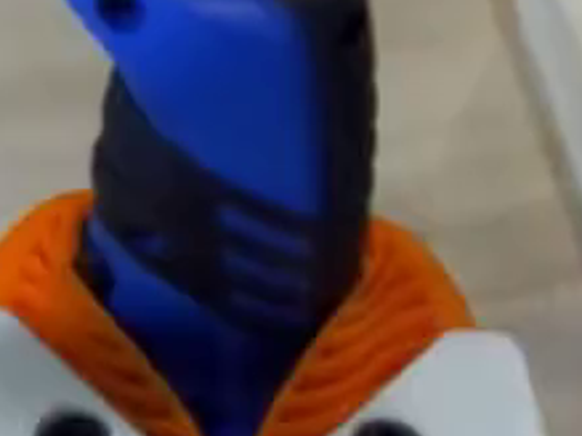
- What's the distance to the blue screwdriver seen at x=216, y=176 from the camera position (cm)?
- about 14.5 centimeters
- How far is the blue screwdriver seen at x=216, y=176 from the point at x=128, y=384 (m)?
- about 0.034 meters
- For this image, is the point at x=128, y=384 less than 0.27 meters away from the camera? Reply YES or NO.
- YES
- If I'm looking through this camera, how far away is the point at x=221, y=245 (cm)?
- about 15.0 centimeters
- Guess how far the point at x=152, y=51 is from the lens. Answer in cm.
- about 13.7 centimeters
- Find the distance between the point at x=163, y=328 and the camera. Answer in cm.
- about 15.8 centimeters
